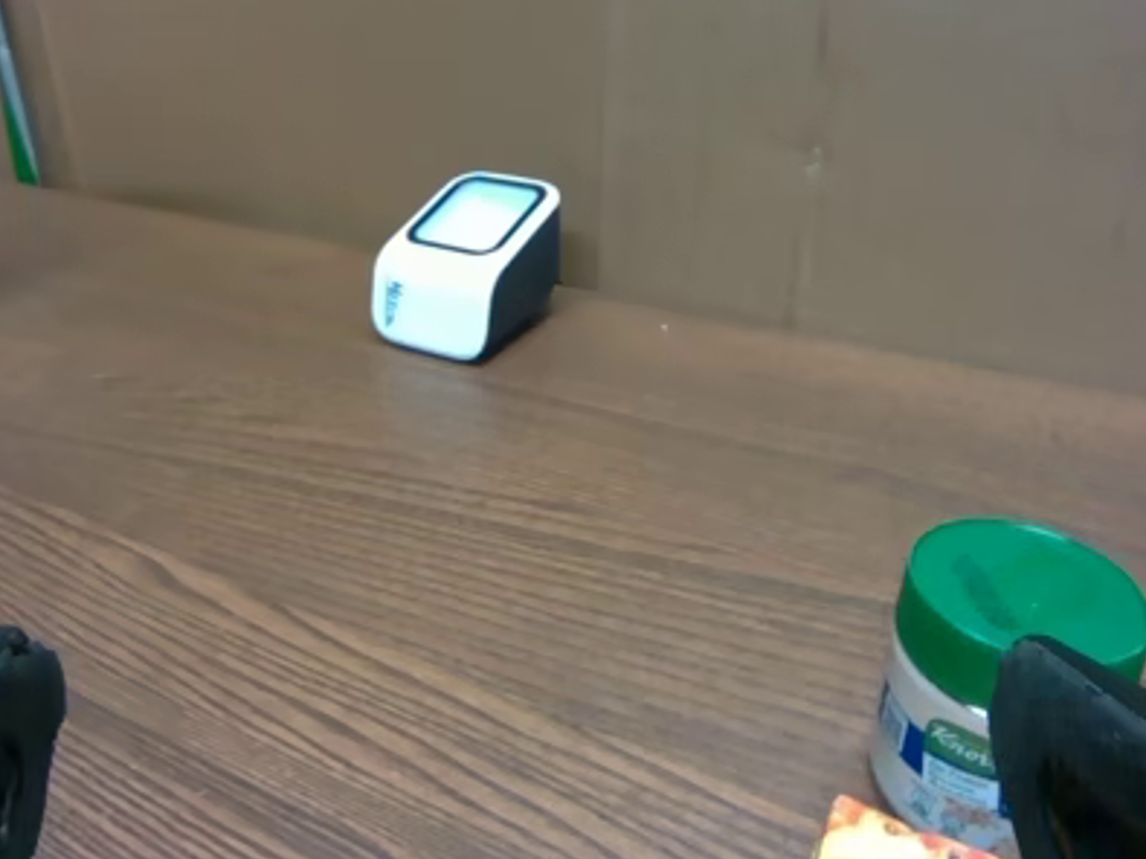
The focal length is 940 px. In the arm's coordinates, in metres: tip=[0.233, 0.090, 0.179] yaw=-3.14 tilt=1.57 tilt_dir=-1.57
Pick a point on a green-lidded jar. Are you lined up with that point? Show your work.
Green-lidded jar: pixel (1005, 584)
Spot straight below the gripper: below the picture
Gap right in the picture ≈ 0.135 m
Gap up in the picture ≈ 0.147 m
Picture right, in the arm's axes = (cos(yaw), sin(yaw)) = (cos(-3.14), sin(-3.14)) = (-1.000, -0.002)
Picture up, in the arm's axes = (-sin(yaw), cos(yaw)) = (0.002, -1.000)
Move = gap right × picture right + gap up × picture up = 0.135 × (-1.000, -0.002) + 0.147 × (0.002, -1.000) = (-0.135, -0.147) m
New position = tip + move = (0.233, 0.090) + (-0.135, -0.147) = (0.098, -0.057) m
Distance to move = √((-0.135)² + (-0.147)²) = 0.200 m
Lined up (within 0.02 m)? 0.200 ≥ 0.02, so no
